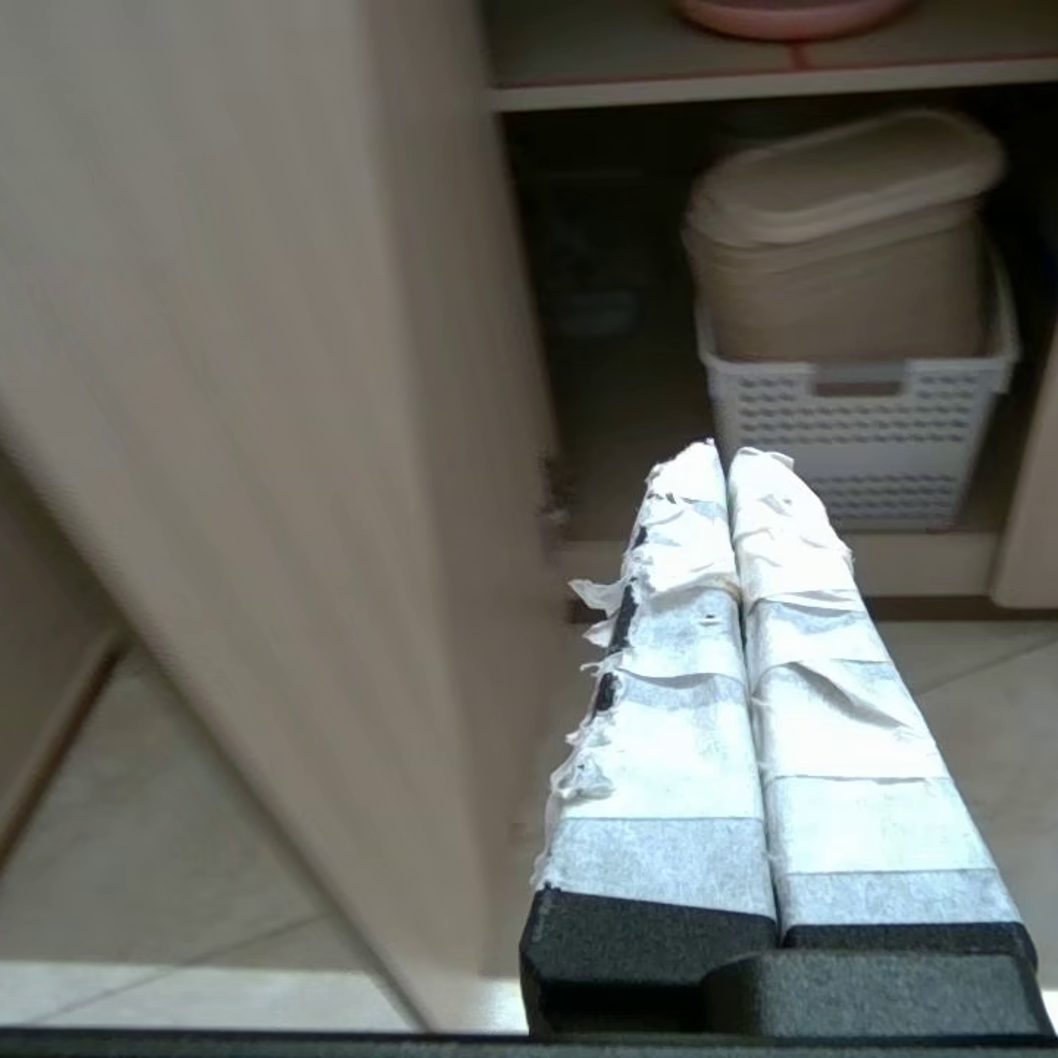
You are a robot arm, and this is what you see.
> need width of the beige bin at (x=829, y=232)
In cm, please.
Roughly 23.3 cm.
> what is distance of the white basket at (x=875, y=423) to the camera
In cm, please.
About 82.8 cm.
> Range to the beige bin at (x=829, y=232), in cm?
It's 72.6 cm away.
